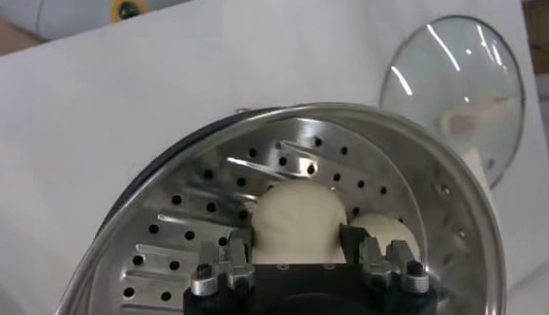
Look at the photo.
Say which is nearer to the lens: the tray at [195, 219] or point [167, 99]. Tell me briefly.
The tray at [195, 219] is closer.
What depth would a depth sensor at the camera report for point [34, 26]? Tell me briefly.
The depth is 77.5 cm.
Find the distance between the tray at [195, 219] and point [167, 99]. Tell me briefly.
Around 17.9 cm.
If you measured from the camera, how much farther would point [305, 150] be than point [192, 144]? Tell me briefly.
7.8 cm more distance.
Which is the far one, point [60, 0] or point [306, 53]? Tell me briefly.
I'd go with point [60, 0].
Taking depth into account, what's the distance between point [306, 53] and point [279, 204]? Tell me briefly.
Just about 24.7 cm.
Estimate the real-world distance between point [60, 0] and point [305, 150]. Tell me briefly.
Straight line: 82.9 cm.
